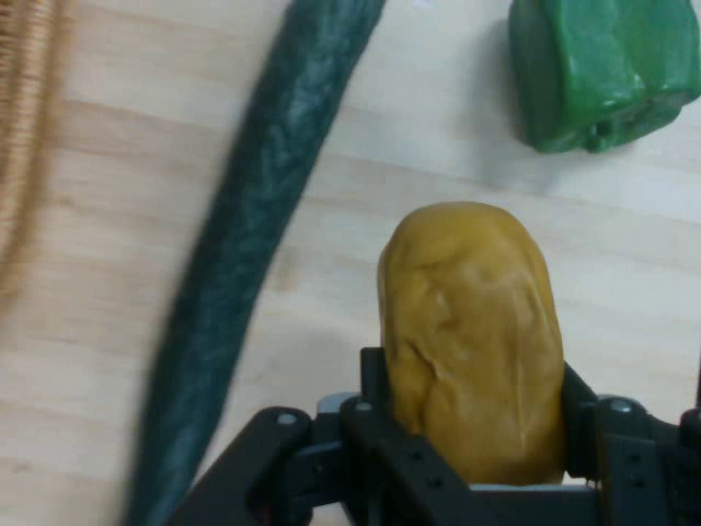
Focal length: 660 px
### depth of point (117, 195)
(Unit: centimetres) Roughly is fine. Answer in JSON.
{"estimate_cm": 30}

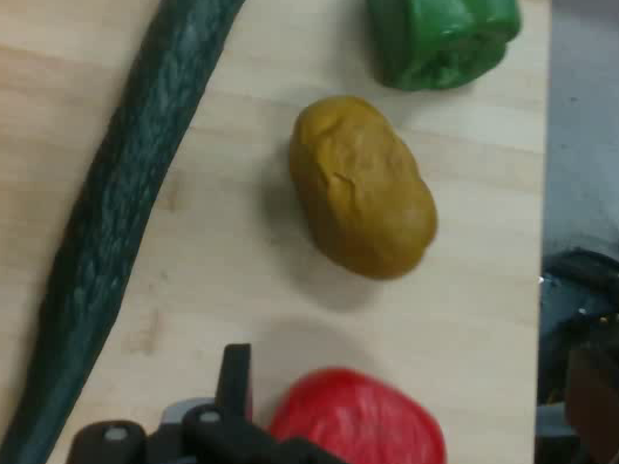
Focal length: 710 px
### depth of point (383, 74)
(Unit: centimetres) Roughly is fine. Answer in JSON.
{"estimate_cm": 39}

